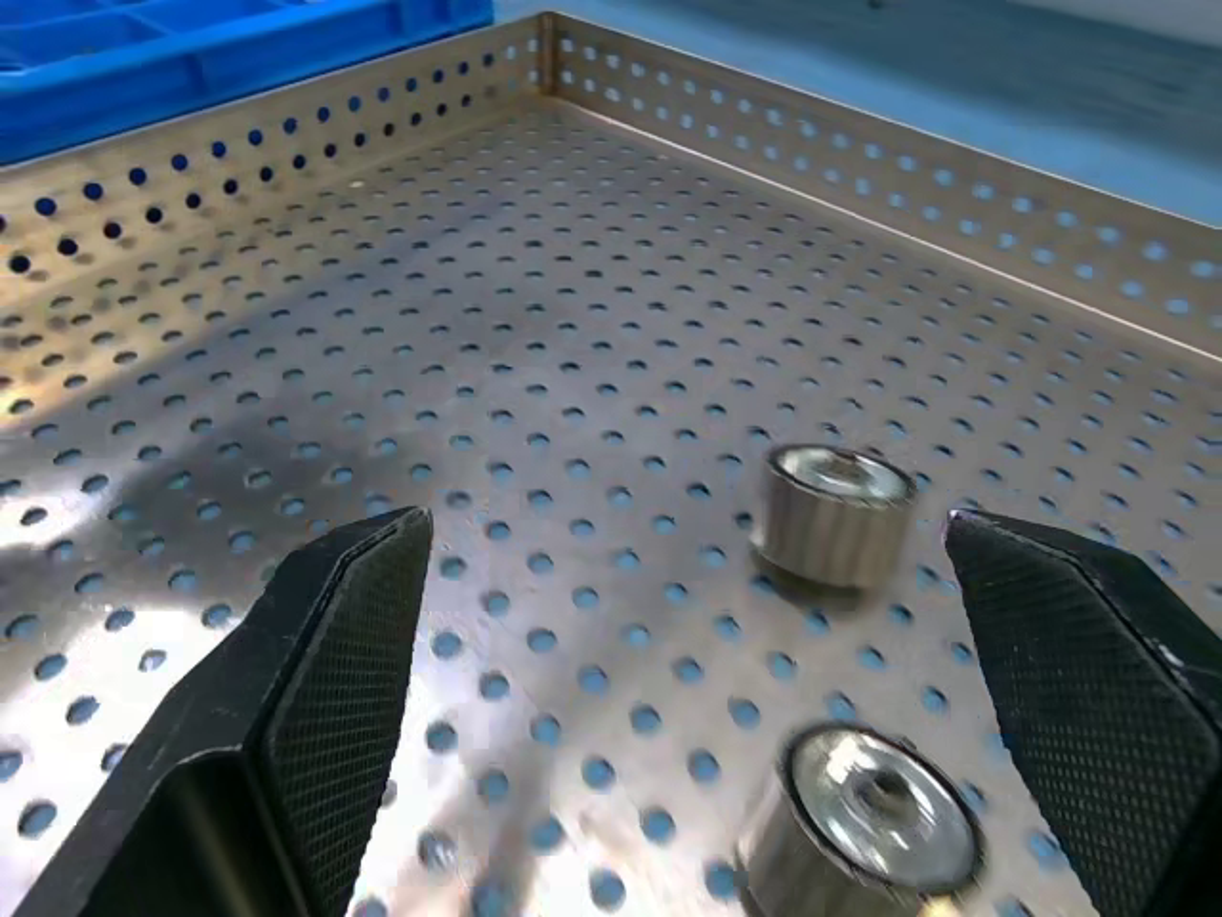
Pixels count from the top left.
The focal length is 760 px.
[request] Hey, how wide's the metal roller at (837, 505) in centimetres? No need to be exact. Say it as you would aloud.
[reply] three centimetres
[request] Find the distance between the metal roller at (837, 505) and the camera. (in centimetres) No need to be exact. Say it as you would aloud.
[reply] seventeen centimetres
